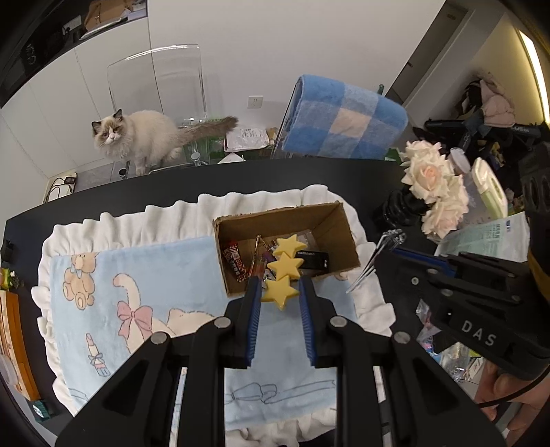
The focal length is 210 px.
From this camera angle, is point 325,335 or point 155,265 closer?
point 325,335

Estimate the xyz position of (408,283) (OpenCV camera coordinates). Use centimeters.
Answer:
(7.8, 3.4, 10.8)

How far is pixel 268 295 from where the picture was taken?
0.348 ft

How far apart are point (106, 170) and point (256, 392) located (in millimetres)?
1398

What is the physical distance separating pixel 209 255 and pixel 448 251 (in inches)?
21.91

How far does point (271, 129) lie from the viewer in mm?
1204

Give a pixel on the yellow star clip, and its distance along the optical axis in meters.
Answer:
[283, 266], 0.117 meters

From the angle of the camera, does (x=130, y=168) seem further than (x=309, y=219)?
Yes

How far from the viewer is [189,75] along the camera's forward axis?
732 mm

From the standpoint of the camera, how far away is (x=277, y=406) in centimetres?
27.1

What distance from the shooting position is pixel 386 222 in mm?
422

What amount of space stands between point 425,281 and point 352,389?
0.08 meters

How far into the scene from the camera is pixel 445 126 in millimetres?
1557

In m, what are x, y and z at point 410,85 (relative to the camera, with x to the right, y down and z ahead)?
(1.492, -1.621, 1.643)

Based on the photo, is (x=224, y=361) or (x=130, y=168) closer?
(x=224, y=361)

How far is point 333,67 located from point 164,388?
1227 millimetres

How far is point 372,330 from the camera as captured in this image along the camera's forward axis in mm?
342

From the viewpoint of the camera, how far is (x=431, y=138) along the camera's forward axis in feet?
5.92
